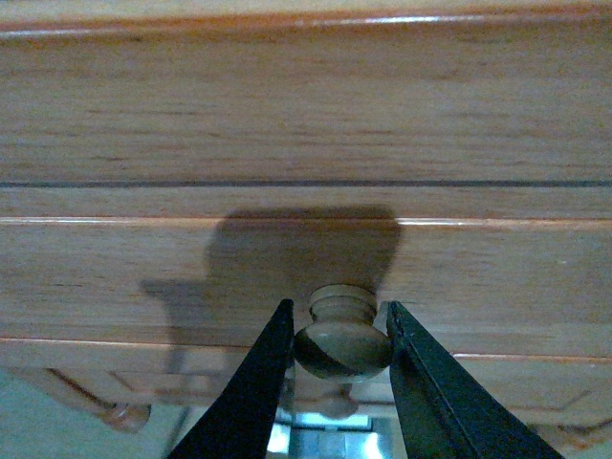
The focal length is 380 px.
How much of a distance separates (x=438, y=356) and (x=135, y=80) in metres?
0.07

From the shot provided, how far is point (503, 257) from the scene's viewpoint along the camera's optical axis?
3.49 inches

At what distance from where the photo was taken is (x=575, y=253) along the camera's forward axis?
0.283 ft

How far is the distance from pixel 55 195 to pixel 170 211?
0.080ft

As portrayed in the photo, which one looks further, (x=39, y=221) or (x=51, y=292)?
(x=51, y=292)

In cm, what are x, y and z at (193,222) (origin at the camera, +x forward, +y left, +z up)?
(8.5, 2.5, 0.3)

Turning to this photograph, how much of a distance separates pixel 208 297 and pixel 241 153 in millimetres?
56

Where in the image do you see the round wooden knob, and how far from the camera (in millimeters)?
[341, 349], 86 millimeters

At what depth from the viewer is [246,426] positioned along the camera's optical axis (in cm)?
6.0

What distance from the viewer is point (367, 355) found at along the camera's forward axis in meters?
0.09

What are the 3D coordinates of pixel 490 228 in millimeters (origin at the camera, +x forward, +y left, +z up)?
(81, -39, 1)

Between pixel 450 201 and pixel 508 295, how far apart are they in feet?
0.14

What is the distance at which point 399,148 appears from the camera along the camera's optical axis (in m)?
0.07

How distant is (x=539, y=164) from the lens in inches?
2.68

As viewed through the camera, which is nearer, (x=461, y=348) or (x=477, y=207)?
(x=477, y=207)

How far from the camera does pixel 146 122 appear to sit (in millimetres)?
65

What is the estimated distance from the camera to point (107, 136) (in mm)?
67

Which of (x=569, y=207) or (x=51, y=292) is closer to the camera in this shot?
(x=569, y=207)
